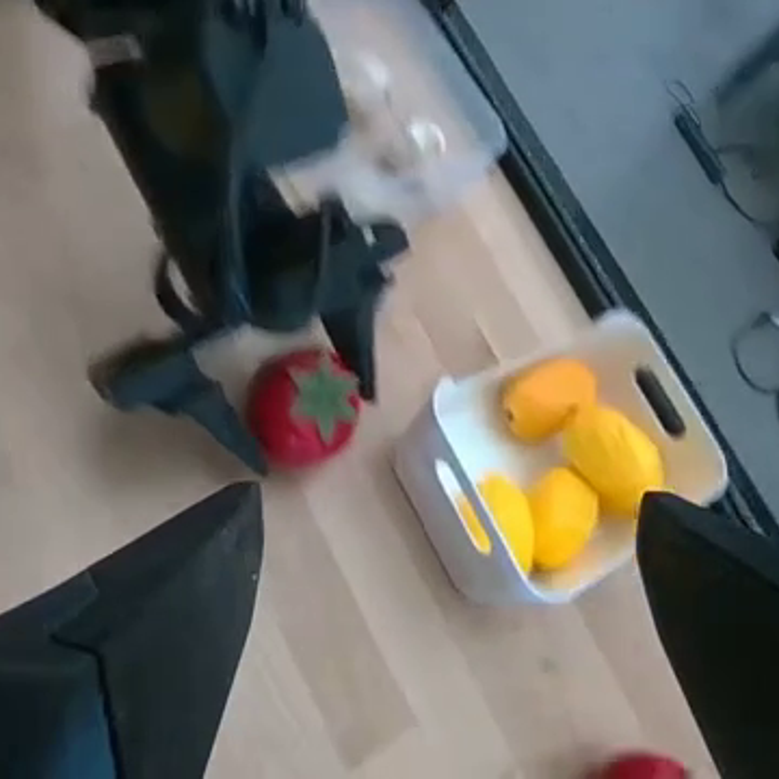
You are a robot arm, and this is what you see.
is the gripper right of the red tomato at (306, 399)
Yes.
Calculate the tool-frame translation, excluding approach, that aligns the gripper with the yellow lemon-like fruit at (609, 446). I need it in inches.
Move the gripper 4.9 in to the right and 5.2 in down.
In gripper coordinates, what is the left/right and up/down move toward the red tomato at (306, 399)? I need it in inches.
The in-plane displacement from the gripper axis to the red tomato at (306, 399) amounts to 2.3 in to the left and 3.4 in down.
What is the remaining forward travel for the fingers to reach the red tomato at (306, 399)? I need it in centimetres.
Roughly 27.0 cm ahead of the tips.
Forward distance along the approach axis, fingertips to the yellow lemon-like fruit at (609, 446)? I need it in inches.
Estimated 12.1 in.
